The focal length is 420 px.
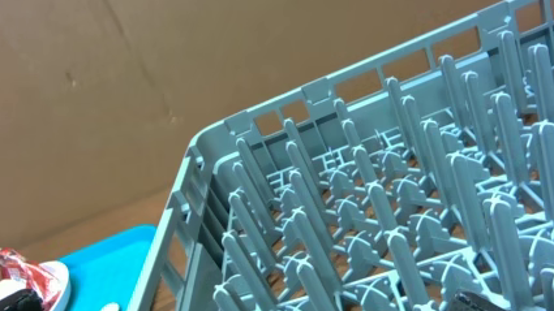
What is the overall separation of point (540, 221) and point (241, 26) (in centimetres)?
40.1

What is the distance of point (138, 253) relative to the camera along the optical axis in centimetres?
50.4

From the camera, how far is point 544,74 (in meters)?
0.358

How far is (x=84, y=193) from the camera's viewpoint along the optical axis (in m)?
0.653

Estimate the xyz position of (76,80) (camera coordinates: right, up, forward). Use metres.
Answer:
(-0.281, 0.106, 0.571)

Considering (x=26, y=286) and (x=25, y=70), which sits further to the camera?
(x=25, y=70)

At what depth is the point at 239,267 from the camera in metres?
0.305

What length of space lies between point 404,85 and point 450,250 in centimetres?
20.8

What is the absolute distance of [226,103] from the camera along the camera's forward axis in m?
0.599

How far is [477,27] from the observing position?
44.3 centimetres

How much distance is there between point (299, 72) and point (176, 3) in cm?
18.5

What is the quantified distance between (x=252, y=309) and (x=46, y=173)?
45.8 centimetres

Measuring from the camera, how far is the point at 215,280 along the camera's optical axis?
14.28 inches

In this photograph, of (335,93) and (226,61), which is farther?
(226,61)

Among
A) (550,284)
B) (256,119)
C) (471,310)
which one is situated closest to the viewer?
(471,310)

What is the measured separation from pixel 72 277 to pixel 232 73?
1.123 ft

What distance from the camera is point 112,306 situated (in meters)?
0.422

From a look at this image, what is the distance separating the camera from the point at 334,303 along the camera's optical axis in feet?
0.830

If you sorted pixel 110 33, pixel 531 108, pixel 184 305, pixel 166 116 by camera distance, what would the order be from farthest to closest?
1. pixel 166 116
2. pixel 110 33
3. pixel 531 108
4. pixel 184 305

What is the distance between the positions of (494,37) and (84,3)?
48.0 centimetres

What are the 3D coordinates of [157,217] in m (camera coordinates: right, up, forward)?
(-0.167, -0.087, 0.576)

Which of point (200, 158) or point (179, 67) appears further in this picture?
point (179, 67)

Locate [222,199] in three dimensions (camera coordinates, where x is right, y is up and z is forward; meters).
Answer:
(-0.063, -0.050, 0.479)
